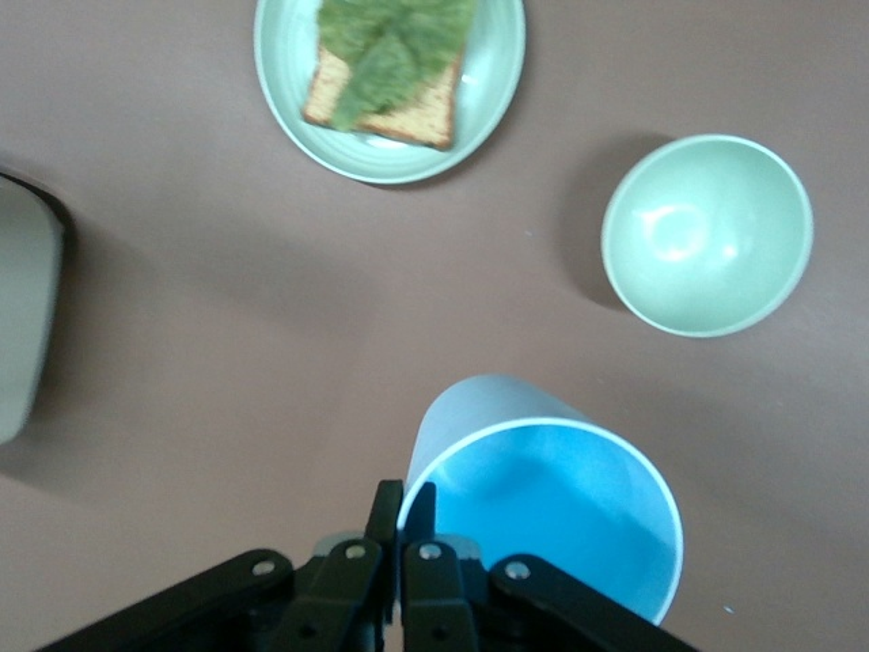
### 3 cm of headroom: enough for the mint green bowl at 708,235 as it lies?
nope

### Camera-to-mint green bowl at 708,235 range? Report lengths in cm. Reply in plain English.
39.4 cm from the camera.

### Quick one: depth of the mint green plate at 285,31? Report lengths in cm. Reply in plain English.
I'd estimate 40.1 cm.

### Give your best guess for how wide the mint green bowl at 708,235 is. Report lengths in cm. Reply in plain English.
It's about 13.5 cm across.

